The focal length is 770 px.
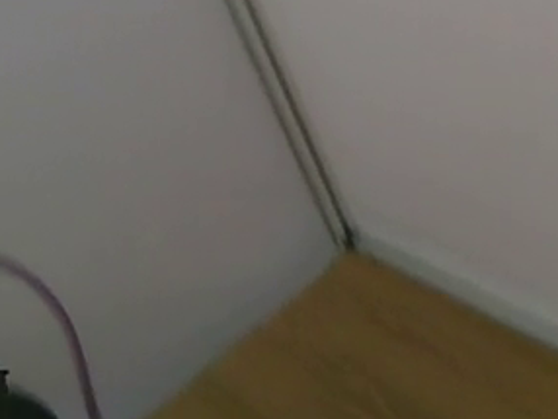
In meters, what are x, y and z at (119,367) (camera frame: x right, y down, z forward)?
(-0.172, 0.170, 0.888)

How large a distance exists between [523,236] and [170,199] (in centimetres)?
39.0

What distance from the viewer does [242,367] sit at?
0.857m

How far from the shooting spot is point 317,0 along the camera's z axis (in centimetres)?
71.0

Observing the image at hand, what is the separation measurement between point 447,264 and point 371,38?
275 mm

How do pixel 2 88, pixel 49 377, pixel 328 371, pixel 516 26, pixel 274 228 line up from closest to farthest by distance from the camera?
pixel 516 26
pixel 2 88
pixel 328 371
pixel 49 377
pixel 274 228

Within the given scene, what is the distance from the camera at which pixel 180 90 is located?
0.834 m

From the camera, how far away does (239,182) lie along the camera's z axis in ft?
2.966

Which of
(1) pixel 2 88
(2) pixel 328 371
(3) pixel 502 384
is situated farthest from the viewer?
(2) pixel 328 371

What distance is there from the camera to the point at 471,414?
2.236 feet

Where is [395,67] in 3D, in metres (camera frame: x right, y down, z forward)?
(0.104, -0.128, 0.671)

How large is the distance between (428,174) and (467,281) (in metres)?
0.132

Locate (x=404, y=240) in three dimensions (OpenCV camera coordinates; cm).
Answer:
(14.5, 3.5, 87.6)

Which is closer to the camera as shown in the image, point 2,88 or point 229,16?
point 2,88

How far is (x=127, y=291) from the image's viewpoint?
2.847ft

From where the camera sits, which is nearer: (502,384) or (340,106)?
(502,384)

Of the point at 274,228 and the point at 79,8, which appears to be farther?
the point at 274,228

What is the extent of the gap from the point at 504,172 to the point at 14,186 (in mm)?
468

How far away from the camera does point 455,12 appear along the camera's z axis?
557 mm

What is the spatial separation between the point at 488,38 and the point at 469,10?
25 mm

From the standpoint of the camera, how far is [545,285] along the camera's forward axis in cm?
69.3

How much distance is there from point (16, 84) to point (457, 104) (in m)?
0.418

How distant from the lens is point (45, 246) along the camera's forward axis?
2.652 feet
